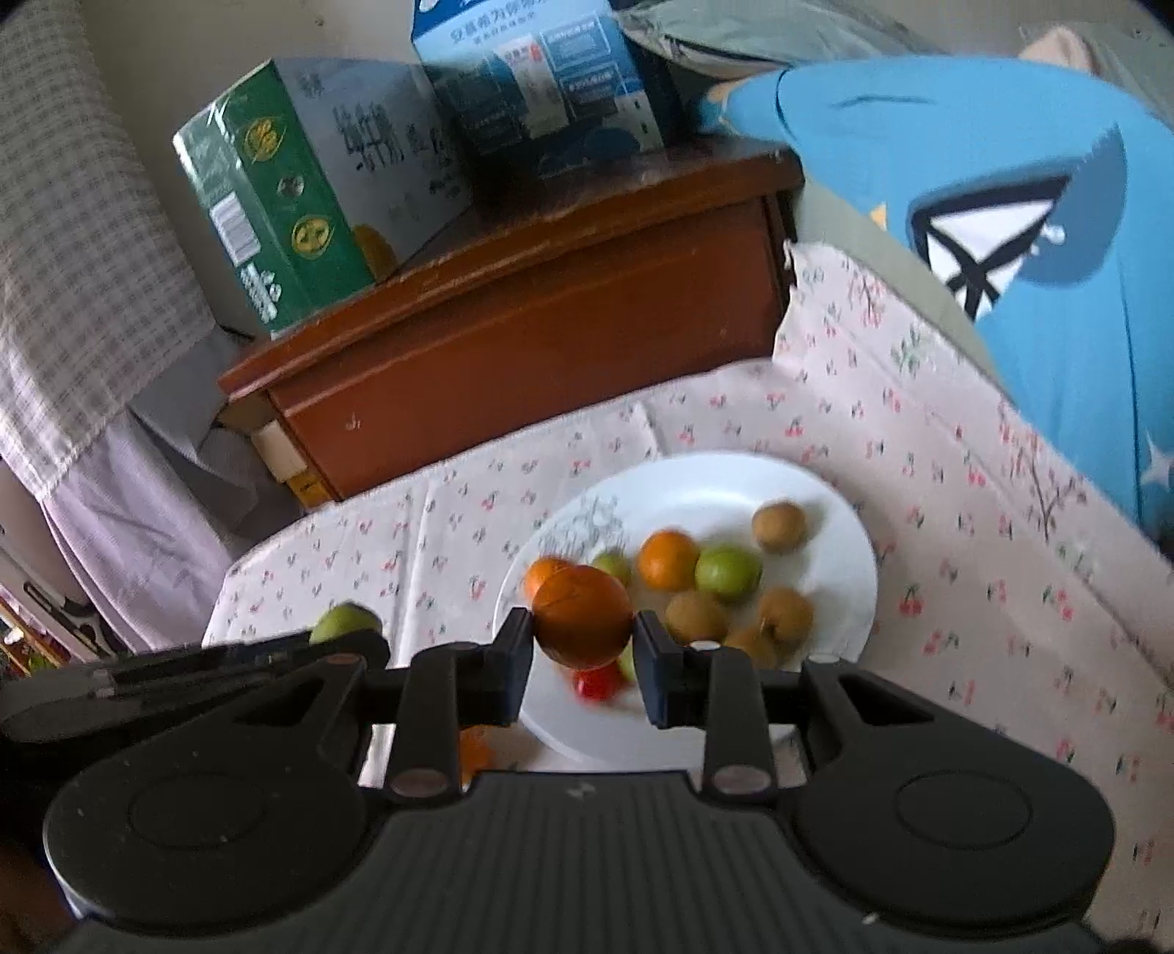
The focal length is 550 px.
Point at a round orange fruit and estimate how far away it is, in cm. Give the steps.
Pixel: (582, 616)
Endpoints: (546, 654), (617, 580)
Size in the image = √((617 - 546)² + (654 - 580)²) = 103 px
Real size ≈ 2.7 cm
Depth = focal length · real size / size in the image = 550 · 2.7 / 103 = 14.4 cm
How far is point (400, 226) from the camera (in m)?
0.405
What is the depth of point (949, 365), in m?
0.219
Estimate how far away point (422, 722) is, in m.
0.070
